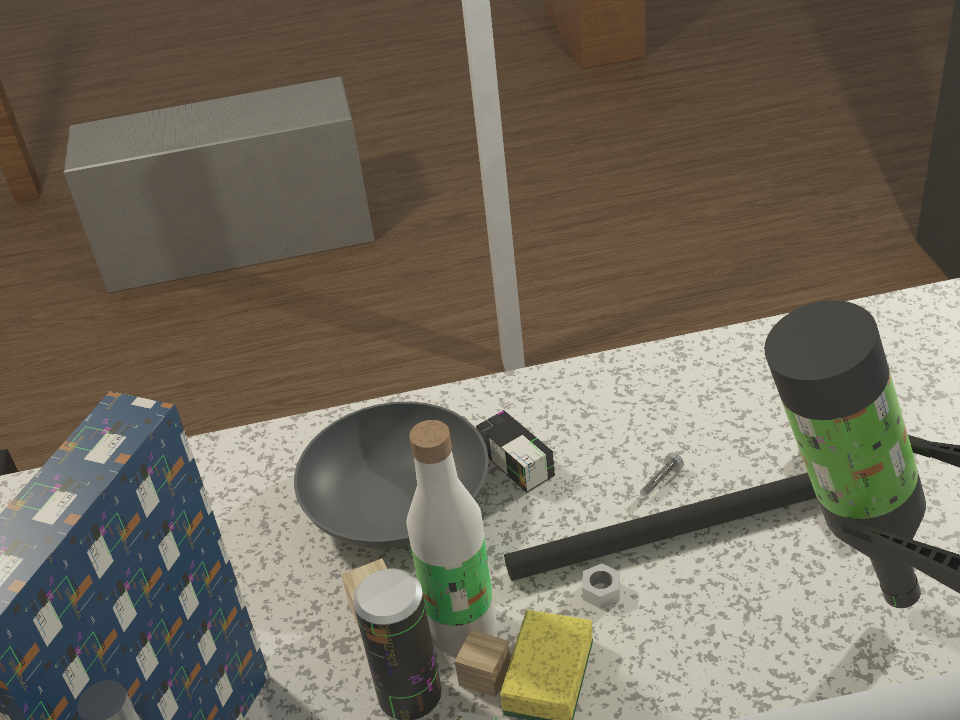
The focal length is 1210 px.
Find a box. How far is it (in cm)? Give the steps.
Pixel: (517, 451)
Endpoints: (483, 421), (548, 479)
Apparent size = sqrt((548 - 483)^2 + (479 - 421)^2) = 87 px
True size ≈ 8.7 cm
Depth = focal length * true size / apparent size = 1210 * 8.7 / 87 = 121.0 cm
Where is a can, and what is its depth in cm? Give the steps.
Pixel: (398, 643)
Endpoints: (366, 653), (430, 637)
Apparent size = sqrt((430 - 366)^2 + (653 - 637)^2) = 66 px
True size ≈ 5.0 cm
Depth = focal length * true size / apparent size = 1210 * 5.0 / 66 = 91.7 cm
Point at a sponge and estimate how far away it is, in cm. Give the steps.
Pixel: (547, 667)
Endpoints: (511, 658), (583, 676)
Apparent size = sqrt((583 - 511)^2 + (676 - 658)^2) = 74 px
True size ≈ 6.0 cm
Depth = focal length * true size / apparent size = 1210 * 6.0 / 74 = 98.1 cm
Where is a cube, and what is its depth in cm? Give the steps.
Pixel: (483, 663)
Endpoints: (473, 689), (490, 635)
Apparent size = sqrt((490 - 473)^2 + (689 - 635)^2) = 57 px
True size ≈ 4.5 cm
Depth = focal length * true size / apparent size = 1210 * 4.5 / 57 = 95.5 cm
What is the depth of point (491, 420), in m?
1.194
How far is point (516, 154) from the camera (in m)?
3.437
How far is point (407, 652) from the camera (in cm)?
92.1
